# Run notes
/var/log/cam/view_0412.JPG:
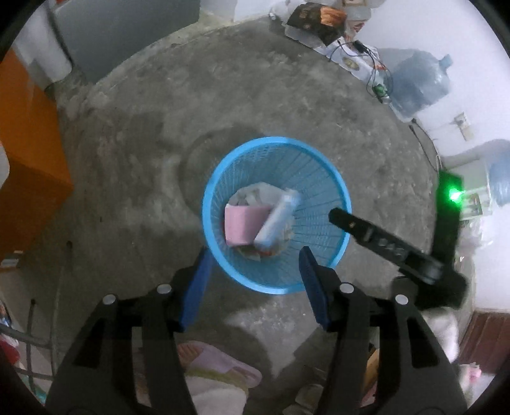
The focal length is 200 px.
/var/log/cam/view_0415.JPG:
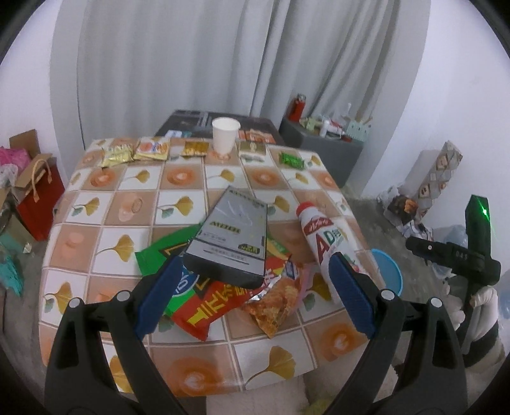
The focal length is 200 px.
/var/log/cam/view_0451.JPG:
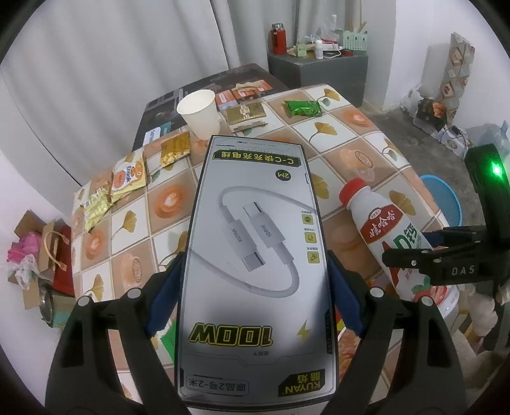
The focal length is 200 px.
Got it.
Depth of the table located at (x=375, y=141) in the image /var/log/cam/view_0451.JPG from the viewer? 30.2 centimetres.
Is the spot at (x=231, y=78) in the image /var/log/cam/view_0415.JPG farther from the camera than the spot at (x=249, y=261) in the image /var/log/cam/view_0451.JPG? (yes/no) Yes.
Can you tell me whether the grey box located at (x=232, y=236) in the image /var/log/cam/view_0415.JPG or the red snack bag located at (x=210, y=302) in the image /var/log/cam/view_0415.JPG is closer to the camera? The red snack bag.
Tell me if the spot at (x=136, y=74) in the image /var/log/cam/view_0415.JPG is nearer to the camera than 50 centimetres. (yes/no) No.
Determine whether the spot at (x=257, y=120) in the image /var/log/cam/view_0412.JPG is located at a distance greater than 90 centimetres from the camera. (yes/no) No.
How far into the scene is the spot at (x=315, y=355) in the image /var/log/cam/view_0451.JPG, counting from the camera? 7.0 centimetres.
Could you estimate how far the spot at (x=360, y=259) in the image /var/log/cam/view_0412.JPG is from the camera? 56.4 centimetres.
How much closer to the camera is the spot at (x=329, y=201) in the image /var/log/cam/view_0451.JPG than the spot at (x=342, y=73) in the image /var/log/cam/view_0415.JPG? 84.1 centimetres.
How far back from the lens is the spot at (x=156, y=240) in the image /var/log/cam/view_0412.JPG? 43.9 centimetres.
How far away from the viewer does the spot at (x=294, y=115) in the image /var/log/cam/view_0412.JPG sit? 58.5 centimetres.
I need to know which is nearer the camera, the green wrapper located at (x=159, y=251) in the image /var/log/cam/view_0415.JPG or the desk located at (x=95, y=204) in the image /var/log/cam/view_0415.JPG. The green wrapper.
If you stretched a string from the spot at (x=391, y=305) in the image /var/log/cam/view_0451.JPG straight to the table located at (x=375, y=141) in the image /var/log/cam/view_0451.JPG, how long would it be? 33.4 centimetres.
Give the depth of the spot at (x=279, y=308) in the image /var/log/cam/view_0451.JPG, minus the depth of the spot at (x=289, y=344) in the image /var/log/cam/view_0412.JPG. -38.9 centimetres.
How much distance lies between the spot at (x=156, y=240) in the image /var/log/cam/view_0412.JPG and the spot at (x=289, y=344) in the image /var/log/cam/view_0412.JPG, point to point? 48.6 centimetres.
